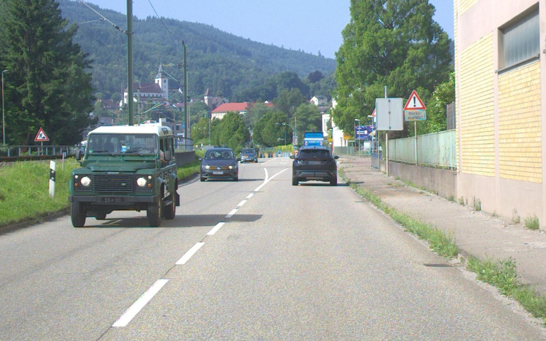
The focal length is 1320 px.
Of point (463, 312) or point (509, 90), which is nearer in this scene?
point (463, 312)

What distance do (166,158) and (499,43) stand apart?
732cm

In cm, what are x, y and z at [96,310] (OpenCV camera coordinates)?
(-166, 130, 1246)

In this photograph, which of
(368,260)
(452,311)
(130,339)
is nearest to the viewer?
(130,339)

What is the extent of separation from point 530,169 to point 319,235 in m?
4.14

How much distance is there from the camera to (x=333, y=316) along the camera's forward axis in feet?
39.3

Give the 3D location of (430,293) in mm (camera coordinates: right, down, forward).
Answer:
(1665, 1293, 13993)

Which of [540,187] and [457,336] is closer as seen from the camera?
[457,336]

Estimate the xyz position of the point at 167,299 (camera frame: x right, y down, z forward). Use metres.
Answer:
(-1.06, 1.29, 13.34)

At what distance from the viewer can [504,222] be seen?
2474 centimetres

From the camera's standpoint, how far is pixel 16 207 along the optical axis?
86.3 feet

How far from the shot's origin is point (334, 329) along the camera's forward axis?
11.2m

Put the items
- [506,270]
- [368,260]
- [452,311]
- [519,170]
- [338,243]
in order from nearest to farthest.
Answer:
[452,311]
[506,270]
[368,260]
[338,243]
[519,170]

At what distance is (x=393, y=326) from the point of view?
1133cm

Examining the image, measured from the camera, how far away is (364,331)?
11.0 metres

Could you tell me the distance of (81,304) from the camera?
13.1 meters

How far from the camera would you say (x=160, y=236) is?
22.7m

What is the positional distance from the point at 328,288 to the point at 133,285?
7.06ft

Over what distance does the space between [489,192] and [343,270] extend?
13646 mm

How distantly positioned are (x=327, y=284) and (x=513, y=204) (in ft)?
39.4

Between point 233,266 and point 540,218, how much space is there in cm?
727

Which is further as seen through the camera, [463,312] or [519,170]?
[519,170]

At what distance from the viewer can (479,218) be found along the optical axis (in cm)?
2639
